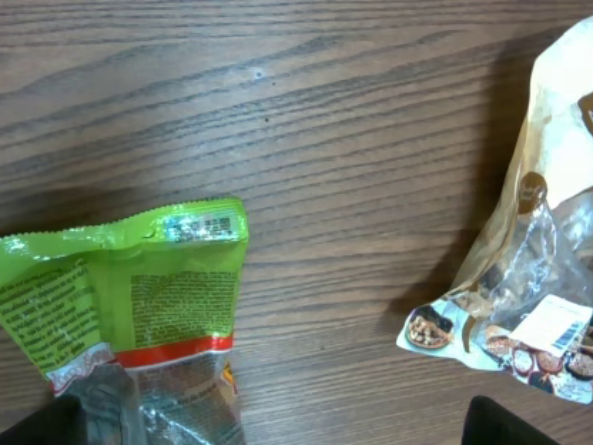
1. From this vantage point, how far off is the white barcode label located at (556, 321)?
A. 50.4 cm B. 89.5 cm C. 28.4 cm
C
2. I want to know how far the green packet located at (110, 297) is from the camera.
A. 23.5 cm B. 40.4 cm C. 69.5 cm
A
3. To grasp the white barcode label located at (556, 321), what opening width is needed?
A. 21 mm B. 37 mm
B
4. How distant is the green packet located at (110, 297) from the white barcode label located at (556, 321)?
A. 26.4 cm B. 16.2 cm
A
